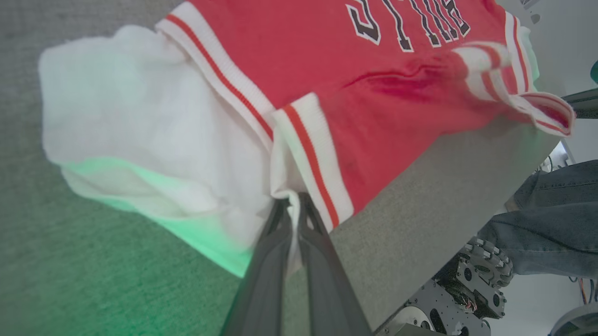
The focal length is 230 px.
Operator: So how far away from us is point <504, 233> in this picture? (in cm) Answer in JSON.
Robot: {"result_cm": 56}
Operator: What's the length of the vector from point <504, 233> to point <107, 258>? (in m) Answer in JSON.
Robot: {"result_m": 0.78}
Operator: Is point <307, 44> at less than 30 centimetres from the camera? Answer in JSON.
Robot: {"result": true}
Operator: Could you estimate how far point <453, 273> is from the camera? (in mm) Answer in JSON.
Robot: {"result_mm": 466}
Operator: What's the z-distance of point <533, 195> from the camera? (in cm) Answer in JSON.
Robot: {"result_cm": 80}
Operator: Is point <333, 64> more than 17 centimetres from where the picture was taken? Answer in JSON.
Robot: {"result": false}
